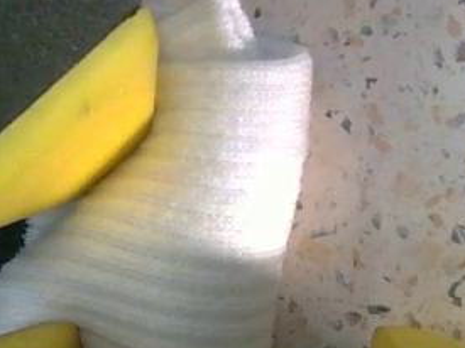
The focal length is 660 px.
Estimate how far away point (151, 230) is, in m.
0.09
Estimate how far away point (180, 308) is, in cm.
8.9
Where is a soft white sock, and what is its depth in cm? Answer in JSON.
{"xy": [164, 264], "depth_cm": 9.0}
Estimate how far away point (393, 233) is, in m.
0.09
